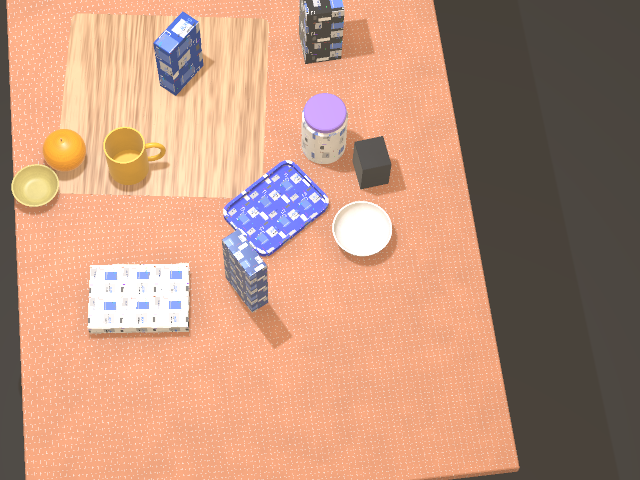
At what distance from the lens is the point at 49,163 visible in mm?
2666

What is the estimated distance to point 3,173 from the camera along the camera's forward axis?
3.589 meters

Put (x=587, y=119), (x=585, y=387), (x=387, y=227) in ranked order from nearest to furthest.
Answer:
(x=387, y=227) → (x=585, y=387) → (x=587, y=119)

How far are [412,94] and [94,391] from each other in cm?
86.6

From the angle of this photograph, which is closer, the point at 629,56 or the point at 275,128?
the point at 275,128

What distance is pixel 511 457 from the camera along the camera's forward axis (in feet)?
8.207

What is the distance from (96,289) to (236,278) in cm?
26.6

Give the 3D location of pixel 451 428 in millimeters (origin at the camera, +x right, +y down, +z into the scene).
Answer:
(238, 342, 2520)

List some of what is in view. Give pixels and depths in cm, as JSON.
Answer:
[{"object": "jar", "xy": [324, 128], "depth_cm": 260.2}, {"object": "tray", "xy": [276, 207], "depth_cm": 268.6}]

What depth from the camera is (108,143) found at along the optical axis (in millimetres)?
2658

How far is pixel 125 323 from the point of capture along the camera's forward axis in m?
2.558

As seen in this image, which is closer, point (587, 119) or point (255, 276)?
point (255, 276)

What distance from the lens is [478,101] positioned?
3708 mm

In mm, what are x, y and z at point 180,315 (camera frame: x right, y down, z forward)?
(-258, 139, 2567)

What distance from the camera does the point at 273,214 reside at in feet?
8.793

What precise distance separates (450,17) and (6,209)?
130.1 centimetres

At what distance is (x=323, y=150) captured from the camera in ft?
8.758

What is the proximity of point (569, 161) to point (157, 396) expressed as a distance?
154.1cm
